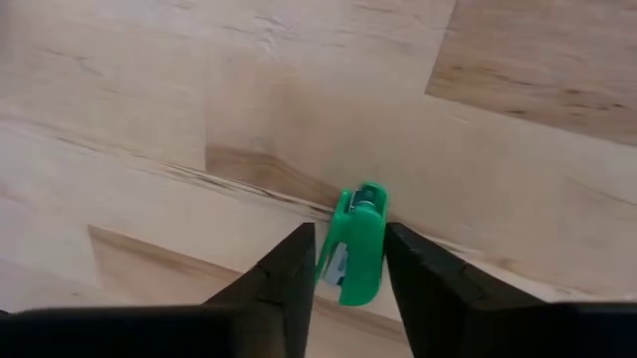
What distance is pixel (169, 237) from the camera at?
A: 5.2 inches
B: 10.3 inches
A
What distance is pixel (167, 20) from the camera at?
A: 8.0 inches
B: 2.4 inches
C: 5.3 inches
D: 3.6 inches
D
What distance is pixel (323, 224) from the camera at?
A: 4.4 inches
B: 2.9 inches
A
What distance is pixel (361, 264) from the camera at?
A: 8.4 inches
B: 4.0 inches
B
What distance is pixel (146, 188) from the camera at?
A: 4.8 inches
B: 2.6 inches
A
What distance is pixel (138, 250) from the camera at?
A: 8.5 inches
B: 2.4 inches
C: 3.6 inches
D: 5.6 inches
D
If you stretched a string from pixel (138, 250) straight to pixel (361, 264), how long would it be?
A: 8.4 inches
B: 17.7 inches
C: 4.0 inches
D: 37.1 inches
C
